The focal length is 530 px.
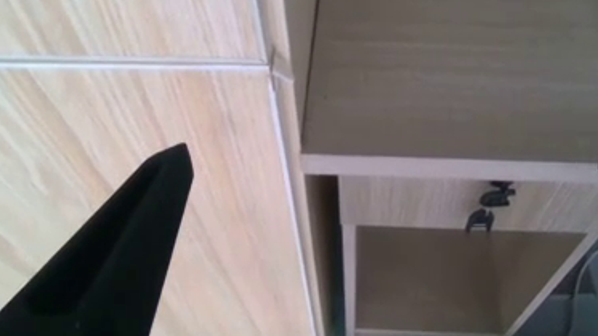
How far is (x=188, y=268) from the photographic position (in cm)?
58.4

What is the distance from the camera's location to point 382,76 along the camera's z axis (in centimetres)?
45.9

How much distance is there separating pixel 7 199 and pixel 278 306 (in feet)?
1.052

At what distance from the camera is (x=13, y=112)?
38.2cm

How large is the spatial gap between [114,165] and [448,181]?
267 mm

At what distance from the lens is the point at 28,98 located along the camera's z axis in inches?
14.45

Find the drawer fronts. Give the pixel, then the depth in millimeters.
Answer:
[40, 92], 361 millimeters

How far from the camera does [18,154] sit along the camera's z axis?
1.396ft

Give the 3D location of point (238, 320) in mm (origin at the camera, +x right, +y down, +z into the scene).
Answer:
(-82, 206, 721)

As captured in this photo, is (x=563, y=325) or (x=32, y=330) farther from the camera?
(x=563, y=325)

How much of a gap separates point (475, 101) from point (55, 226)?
39.9cm

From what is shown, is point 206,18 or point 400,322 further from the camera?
point 400,322

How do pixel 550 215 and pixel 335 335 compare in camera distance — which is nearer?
pixel 550 215

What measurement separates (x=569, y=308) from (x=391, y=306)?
0.378 meters

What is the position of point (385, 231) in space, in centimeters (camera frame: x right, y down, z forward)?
(16.2, 12.2, 100.9)

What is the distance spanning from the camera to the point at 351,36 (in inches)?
19.25

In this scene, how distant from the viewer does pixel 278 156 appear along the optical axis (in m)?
0.400

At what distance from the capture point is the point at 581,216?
0.483 metres
